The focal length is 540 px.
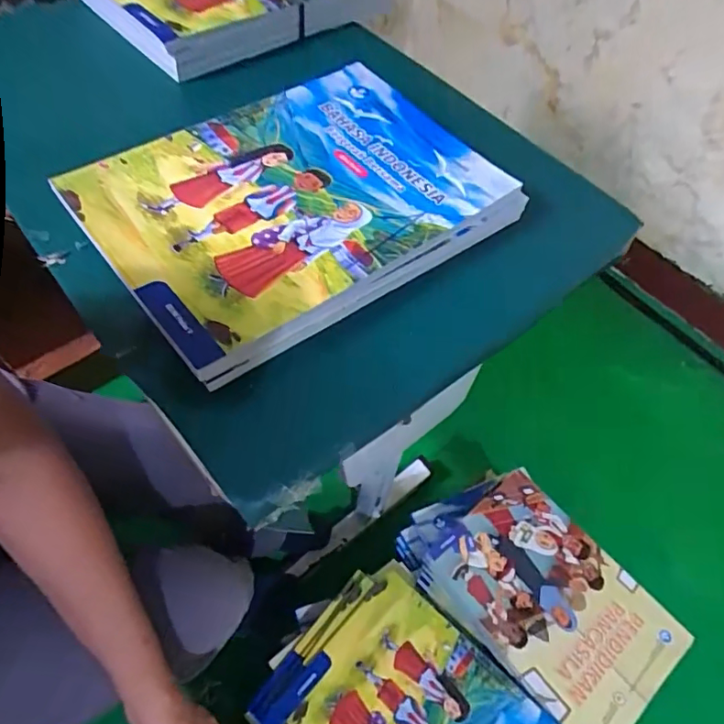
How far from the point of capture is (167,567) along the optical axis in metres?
0.504

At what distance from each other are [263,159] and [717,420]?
1.230m

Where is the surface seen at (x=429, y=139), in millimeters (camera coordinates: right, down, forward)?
(57, -187, 450)

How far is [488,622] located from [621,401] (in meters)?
0.771

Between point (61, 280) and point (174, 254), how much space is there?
0.100 metres

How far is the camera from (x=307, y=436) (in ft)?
1.120

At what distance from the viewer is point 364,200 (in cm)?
40.4

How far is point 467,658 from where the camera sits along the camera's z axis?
0.640 m

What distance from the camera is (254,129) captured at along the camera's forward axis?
43.5cm

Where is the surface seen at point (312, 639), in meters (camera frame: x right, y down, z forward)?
(-0.061, 0.342, 0.662)

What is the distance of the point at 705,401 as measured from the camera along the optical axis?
1.240 m

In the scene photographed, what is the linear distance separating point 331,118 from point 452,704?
63.2cm

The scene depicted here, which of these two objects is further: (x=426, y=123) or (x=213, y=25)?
(x=213, y=25)

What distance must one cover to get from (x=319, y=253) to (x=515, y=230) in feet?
0.595

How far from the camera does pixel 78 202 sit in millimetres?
377

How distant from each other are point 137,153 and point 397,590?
1.844ft

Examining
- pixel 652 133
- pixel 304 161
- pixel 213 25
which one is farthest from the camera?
pixel 652 133

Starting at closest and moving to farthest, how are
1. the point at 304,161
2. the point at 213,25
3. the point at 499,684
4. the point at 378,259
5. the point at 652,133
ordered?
the point at 378,259
the point at 304,161
the point at 213,25
the point at 499,684
the point at 652,133

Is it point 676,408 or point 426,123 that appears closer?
point 426,123

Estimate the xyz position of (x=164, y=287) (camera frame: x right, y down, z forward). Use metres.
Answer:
(-0.126, -0.048, 0.341)

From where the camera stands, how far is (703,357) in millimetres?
1302

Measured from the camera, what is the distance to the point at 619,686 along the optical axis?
644 millimetres

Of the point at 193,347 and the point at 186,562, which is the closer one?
the point at 193,347
